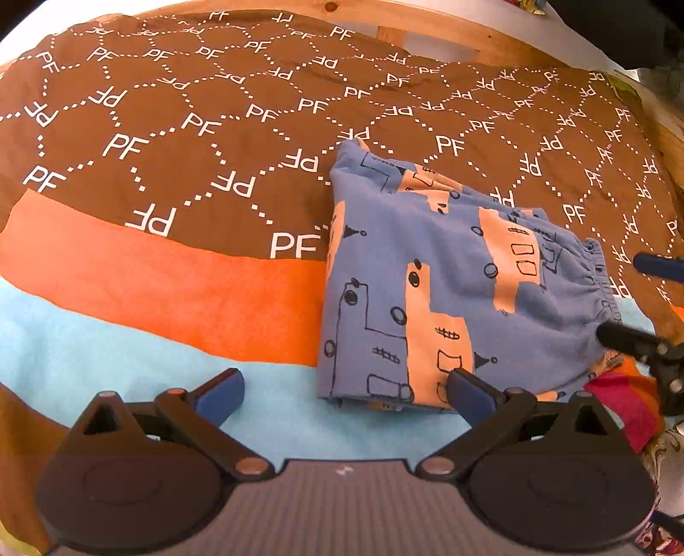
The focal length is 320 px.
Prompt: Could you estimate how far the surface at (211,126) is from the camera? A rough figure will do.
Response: It's about 23 cm away.

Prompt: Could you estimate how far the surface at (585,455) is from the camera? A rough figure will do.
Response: It's about 5 cm away.

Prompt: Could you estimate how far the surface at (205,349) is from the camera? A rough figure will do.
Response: It's about 15 cm away.

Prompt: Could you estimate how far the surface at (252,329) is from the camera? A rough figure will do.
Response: It's about 16 cm away.

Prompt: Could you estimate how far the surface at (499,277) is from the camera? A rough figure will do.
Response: It's about 17 cm away.

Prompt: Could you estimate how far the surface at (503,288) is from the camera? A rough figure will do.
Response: It's about 17 cm away.

